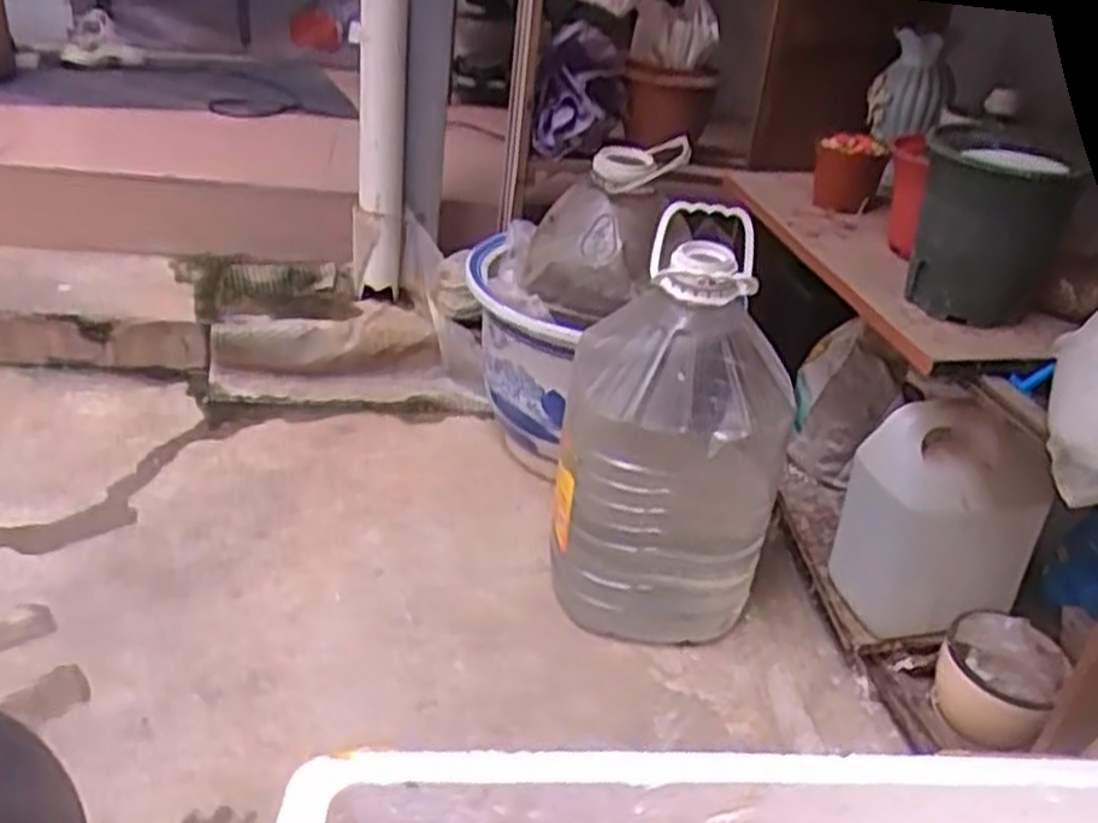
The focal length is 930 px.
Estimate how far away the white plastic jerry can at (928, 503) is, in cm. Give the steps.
Endpoints: (940, 398), (940, 632)
Real span ≈ 26.6 cm
Span in pixels = 632 - 398 = 234 px
Depth = focal length * real span / span in pixels = 930 * 26.6 / 234 = 105.7 cm
